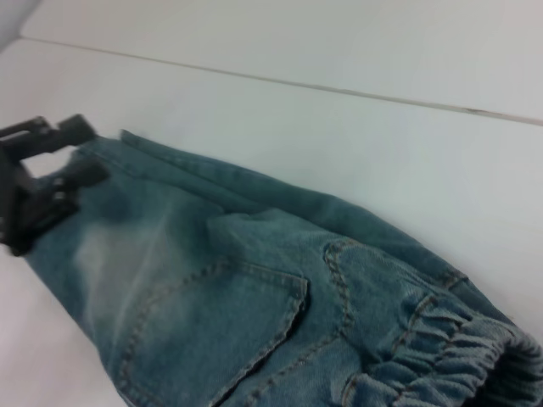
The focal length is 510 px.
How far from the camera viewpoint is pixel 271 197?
410 millimetres

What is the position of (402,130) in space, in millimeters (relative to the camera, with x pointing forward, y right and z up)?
(409, 99, 59)

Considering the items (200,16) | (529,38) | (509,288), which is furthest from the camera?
(200,16)

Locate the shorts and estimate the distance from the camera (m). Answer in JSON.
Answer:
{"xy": [254, 281], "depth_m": 0.362}

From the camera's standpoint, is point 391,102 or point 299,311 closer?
point 299,311

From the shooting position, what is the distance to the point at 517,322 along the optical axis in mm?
303

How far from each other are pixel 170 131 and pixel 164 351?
246 mm

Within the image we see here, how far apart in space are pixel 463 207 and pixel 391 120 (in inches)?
3.96

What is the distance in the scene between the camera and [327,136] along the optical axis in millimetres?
437

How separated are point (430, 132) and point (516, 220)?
0.10 m

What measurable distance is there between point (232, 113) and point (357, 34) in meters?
0.14

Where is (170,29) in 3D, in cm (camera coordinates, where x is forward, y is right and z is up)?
(62.7, -13.0, 21.3)

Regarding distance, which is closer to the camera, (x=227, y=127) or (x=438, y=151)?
(x=438, y=151)

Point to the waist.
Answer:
(441, 356)

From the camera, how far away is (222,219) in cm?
40.5

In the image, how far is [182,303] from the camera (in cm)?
37.3

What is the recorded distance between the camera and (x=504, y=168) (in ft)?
1.17

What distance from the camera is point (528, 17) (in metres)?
0.42

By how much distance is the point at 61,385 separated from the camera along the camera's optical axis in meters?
0.43
